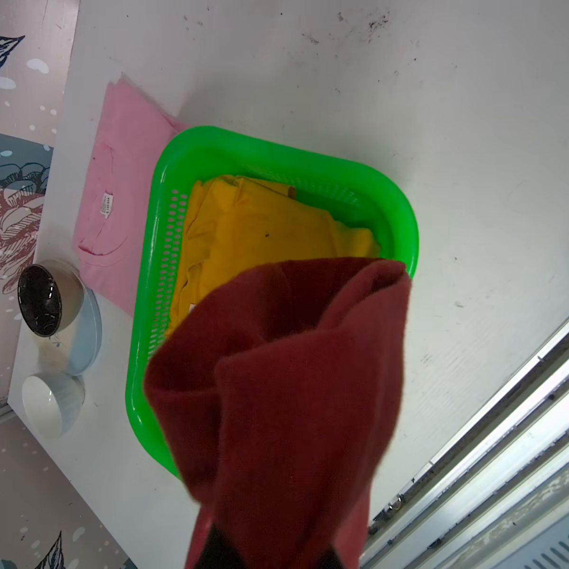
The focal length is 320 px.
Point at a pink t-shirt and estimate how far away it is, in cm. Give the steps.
Position in the image: (137, 129)
Edge pixels: (95, 291), (147, 100)
Span in pixels = √((147 - 95)² + (291 - 100)²) = 198 px
Physical span ≈ 30.1 cm
Distance = focal length · physical span / span in pixels = 320 · 30.1 / 198 = 48.6 cm
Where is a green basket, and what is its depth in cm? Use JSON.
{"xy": [339, 186], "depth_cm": 26.6}
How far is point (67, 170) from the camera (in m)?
0.55
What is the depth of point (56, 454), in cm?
72.5
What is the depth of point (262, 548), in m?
0.06
